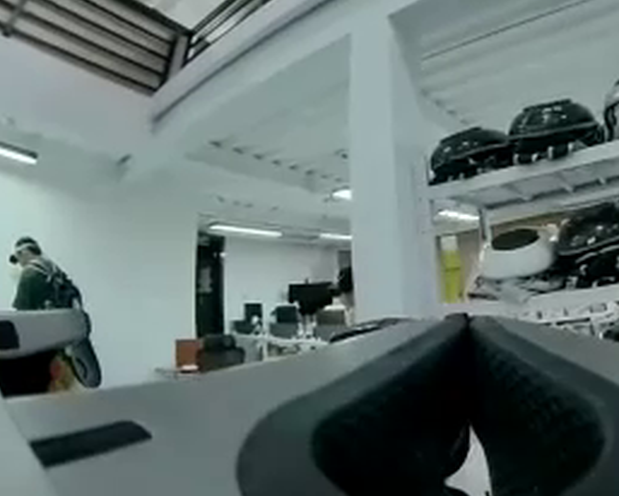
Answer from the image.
<question>The spot at column 596, row 148 is less than 1 foot from camera, true?</question>
<answer>No.</answer>
<question>The spot at column 427, row 299 is less than 6.4 feet from camera, true?</question>
<answer>Yes.</answer>
<question>The spot at column 376, row 42 is less than 7.3 feet from camera, true?</question>
<answer>Yes.</answer>
<question>The spot at column 242, row 46 is less than 20 feet from camera, true?</question>
<answer>Yes.</answer>
<question>The spot at column 205, row 316 is less than 60 feet from camera, true?</question>
<answer>Yes.</answer>
<question>The spot at column 244, row 131 is less than 21 feet from camera, true?</question>
<answer>Yes.</answer>
